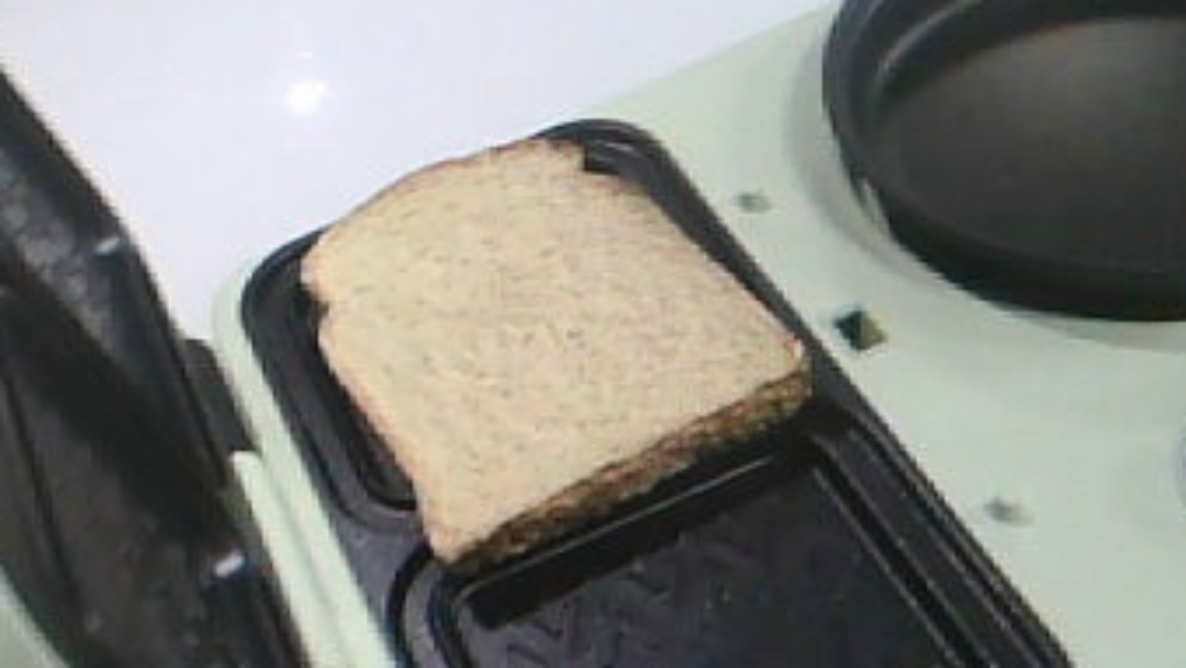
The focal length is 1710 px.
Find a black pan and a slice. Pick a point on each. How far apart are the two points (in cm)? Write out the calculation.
Black pan: pixel (1145, 89), depth ≈ 47.9 cm
Slice: pixel (537, 340), depth ≈ 45.9 cm
Difference across the image ≈ 18.5 cm
Depth difference = 47.9 - 45.9 = 2.0 cm
Distance = √(difference across the image² + depth difference²) = √(18.5² + 2.0²) = 18.6 cm
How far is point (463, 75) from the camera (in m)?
0.647
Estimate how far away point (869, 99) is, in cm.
49.3
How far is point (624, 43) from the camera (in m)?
0.635
